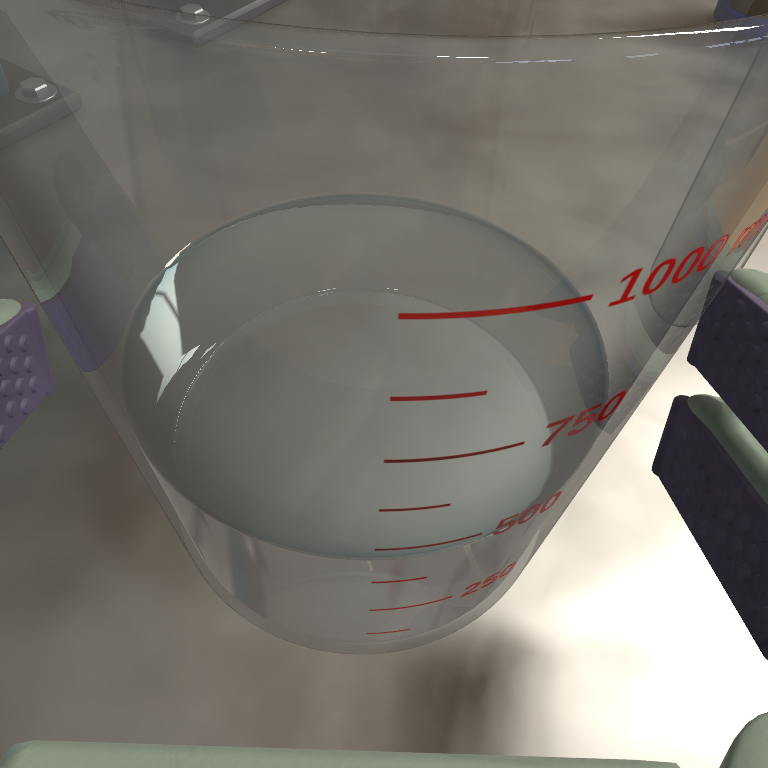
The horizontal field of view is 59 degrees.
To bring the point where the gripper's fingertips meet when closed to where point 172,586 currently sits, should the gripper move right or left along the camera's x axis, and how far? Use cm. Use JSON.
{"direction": "left", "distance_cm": 4.9}

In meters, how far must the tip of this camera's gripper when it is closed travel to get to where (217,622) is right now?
0.08

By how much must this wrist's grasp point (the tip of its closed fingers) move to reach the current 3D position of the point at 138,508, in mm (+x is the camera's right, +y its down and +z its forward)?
(-62, 38, 51)

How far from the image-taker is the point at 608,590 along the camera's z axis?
17.3 cm

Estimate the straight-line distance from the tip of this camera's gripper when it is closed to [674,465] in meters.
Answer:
0.06

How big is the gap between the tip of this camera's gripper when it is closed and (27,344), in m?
0.06

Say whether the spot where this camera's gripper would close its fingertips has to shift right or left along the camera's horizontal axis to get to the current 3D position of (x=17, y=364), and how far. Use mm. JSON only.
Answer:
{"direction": "left", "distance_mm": 60}

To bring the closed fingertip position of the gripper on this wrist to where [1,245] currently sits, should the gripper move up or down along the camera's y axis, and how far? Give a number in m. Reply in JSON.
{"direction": "up", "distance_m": 0.045}

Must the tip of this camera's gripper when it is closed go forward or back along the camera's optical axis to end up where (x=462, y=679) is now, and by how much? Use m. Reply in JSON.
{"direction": "forward", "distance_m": 0.027}

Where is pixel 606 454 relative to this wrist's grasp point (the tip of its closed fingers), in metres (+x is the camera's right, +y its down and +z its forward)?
(0.068, 0.025, 0.069)

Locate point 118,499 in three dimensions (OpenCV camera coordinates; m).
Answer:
(-0.071, 0.031, 0.182)

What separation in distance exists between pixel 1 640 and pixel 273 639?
0.206 ft

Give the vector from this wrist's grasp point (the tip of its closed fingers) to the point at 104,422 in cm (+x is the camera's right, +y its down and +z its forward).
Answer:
(-7.8, 1.6, 6.7)

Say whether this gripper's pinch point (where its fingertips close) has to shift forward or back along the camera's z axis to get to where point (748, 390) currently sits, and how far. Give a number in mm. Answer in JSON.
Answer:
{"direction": "back", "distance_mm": 21}

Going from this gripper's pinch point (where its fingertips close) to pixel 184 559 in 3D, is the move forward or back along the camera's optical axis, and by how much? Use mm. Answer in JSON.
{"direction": "forward", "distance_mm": 42}

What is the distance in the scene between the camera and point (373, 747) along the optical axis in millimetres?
148

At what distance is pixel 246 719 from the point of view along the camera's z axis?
5.91 inches

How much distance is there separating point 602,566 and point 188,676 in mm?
105

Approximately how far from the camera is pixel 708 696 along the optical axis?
158mm

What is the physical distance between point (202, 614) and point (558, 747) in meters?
0.09
